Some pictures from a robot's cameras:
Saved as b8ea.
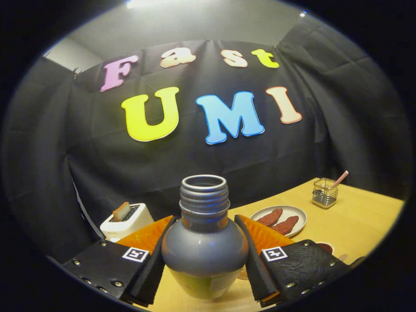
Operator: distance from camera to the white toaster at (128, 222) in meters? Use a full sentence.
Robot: From the viewpoint of this photo, the white toaster at (128, 222) is 0.296 m away.
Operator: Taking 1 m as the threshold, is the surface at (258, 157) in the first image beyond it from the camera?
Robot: Nope.
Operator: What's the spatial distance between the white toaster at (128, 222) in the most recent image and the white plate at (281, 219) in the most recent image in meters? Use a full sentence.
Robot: The estimated distance from the white plate at (281, 219) in the most recent image to the white toaster at (128, 222) in the most recent image is 0.453 m.
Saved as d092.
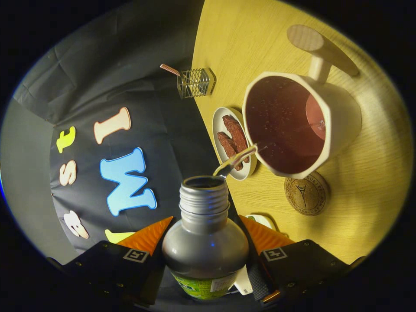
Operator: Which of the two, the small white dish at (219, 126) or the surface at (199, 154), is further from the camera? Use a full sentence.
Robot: Comparing the surface at (199, 154) and the small white dish at (219, 126), the more distant object is the surface at (199, 154).
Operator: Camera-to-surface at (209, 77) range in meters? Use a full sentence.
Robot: Along the camera's viewing axis, the surface at (209, 77) is 0.349 m out.
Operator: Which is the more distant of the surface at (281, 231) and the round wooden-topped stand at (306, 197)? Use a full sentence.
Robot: When the surface at (281, 231) and the round wooden-topped stand at (306, 197) are compared by camera distance, the farther is the surface at (281, 231).
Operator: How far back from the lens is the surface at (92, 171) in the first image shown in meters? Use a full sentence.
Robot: From the lens, the surface at (92, 171) in the first image shown is about 0.567 m away.
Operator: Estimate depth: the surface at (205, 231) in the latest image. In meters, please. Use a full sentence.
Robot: The surface at (205, 231) in the latest image appears at a camera distance of 0.078 m.
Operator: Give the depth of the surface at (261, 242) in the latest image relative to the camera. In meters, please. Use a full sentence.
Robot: The camera is separated from the surface at (261, 242) in the latest image by 0.078 m.
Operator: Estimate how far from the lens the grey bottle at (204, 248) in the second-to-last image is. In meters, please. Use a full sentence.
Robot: The distance from the camera to the grey bottle at (204, 248) in the second-to-last image comes out to 0.068 m.
